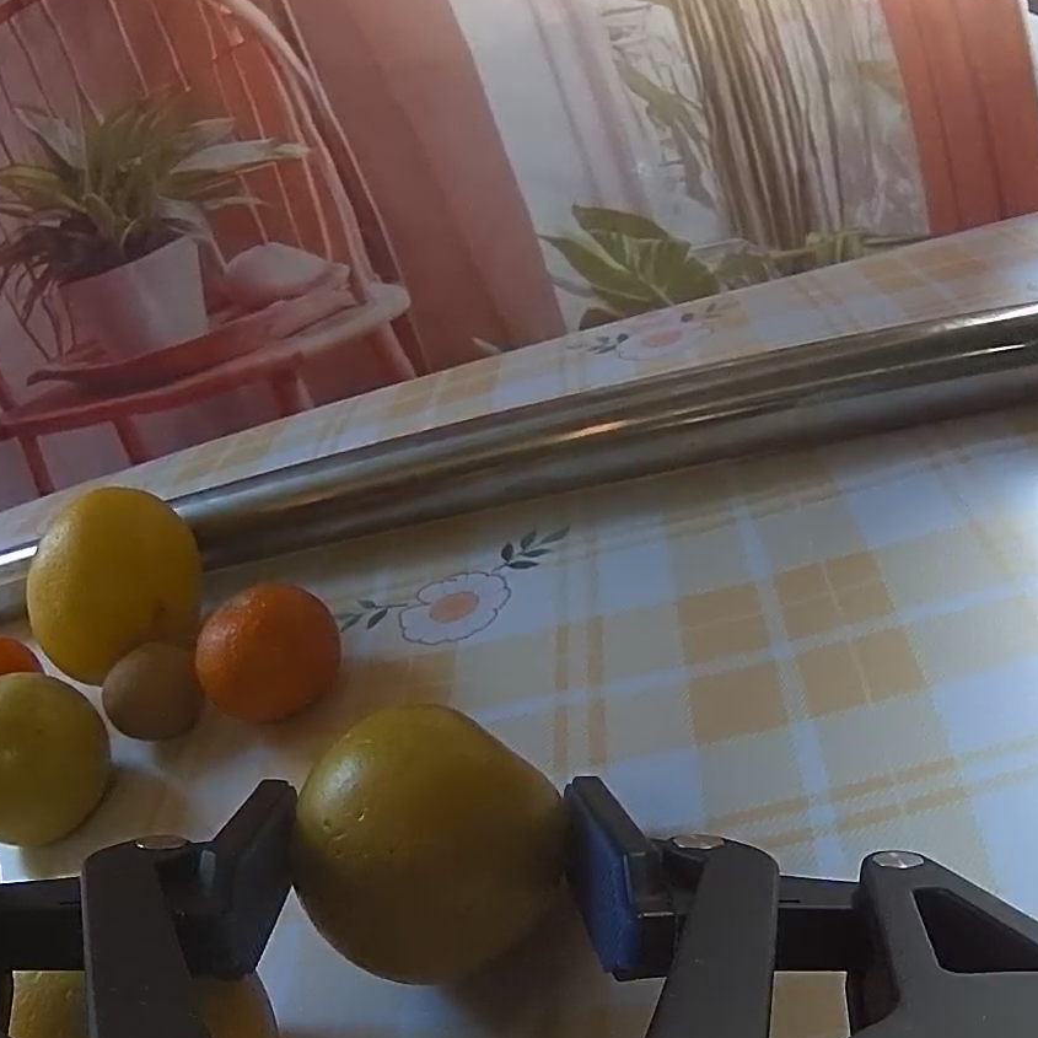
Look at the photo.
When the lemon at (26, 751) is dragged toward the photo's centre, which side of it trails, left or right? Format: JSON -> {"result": "left"}
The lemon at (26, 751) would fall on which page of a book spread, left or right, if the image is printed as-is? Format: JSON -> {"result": "left"}
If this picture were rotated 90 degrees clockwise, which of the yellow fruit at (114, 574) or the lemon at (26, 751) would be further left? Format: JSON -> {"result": "the lemon"}
